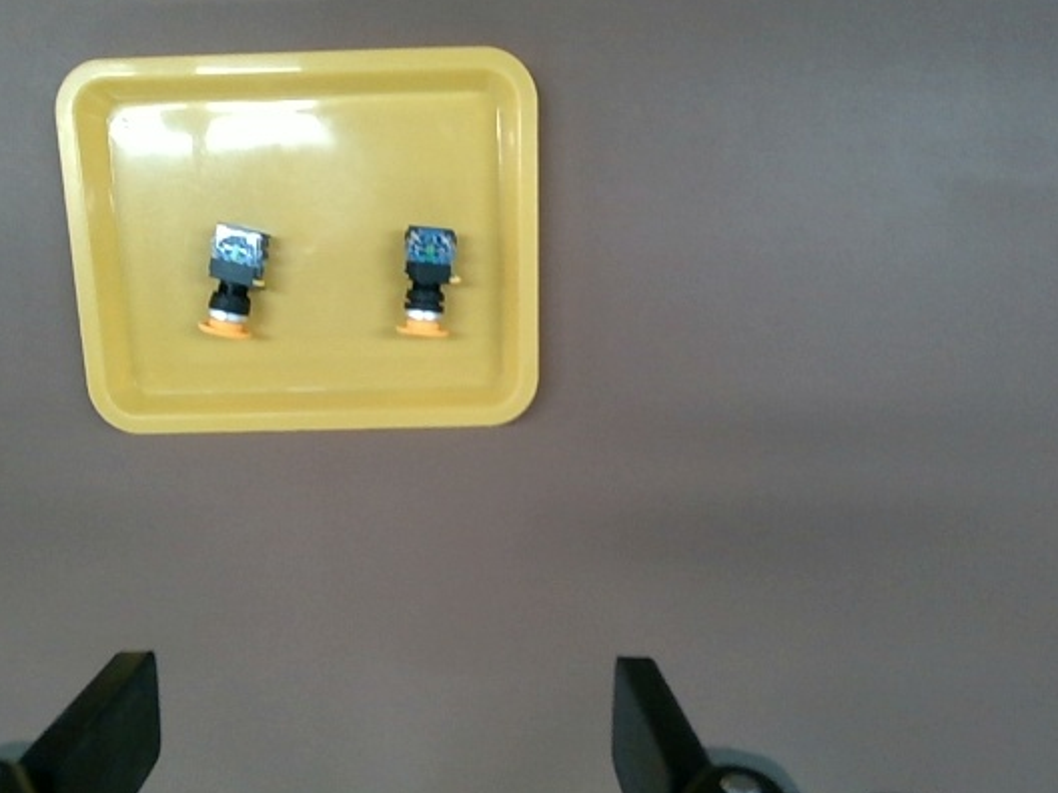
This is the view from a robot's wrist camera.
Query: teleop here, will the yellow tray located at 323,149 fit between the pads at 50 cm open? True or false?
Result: true
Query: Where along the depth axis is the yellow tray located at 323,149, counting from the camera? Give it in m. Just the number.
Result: 0.567
